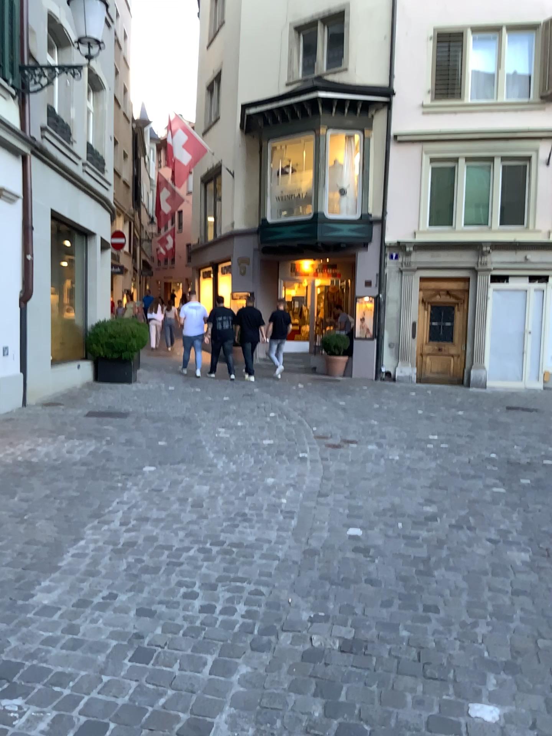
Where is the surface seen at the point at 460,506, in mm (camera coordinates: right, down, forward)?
(1228, 969, 4082)

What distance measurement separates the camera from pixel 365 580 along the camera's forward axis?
2943mm

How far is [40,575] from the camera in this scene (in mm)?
2887

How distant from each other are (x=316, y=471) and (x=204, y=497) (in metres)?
1.14

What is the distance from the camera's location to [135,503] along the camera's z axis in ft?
13.0

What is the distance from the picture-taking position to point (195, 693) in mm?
2068

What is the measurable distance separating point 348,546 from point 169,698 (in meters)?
1.54

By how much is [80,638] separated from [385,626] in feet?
3.96

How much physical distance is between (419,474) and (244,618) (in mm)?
2661

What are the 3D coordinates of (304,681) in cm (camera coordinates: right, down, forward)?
(10, 112, 215)

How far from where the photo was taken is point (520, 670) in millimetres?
2225

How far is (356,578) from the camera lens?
2975 mm

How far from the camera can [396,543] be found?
11.2 feet

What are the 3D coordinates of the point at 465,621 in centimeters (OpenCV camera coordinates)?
(80, 109, 257)

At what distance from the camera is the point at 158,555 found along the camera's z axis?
3172mm

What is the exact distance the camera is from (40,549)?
318 cm
